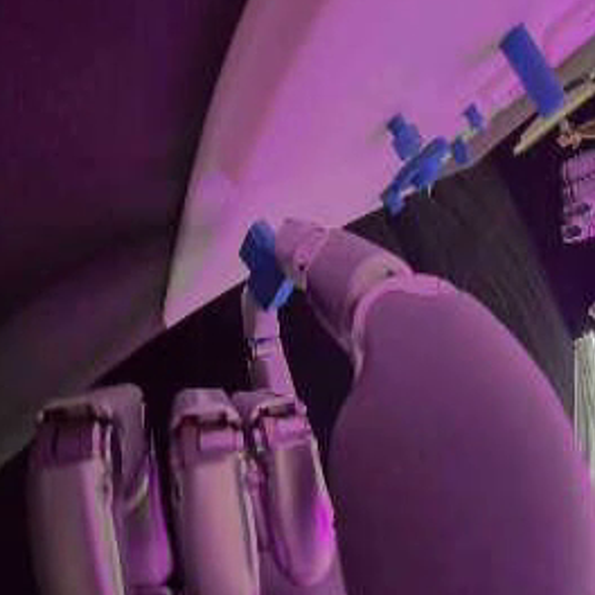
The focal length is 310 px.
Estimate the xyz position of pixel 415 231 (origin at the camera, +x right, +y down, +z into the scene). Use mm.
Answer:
(544, -261, 1352)

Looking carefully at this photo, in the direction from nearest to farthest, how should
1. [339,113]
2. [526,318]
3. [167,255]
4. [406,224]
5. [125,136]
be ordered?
[125,136], [339,113], [167,255], [406,224], [526,318]

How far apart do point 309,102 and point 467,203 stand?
7.188ft

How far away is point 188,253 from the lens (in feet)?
0.43

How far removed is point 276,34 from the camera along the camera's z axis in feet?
0.20

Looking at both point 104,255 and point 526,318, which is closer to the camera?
point 104,255

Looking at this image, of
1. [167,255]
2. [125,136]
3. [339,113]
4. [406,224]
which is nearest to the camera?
[125,136]

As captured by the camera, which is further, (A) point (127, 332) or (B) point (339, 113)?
(A) point (127, 332)

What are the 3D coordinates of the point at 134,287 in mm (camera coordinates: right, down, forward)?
(-74, -6, 129)

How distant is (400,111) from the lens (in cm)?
12.6

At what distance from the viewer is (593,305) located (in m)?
2.30

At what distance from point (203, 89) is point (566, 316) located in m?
3.71

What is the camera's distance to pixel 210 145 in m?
0.09

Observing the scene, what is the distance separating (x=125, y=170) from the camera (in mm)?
80

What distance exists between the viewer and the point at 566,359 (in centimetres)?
215.6

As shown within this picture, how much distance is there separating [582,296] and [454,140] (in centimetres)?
363.6

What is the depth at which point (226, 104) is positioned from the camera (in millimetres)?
78

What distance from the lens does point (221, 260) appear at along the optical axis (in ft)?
0.55

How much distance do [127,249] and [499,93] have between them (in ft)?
0.90

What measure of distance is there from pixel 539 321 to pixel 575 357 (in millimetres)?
959

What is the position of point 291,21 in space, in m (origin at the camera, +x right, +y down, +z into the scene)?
(-0.003, -0.049, 0.059)

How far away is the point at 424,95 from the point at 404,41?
0.06 metres

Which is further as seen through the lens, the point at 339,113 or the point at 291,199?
the point at 291,199
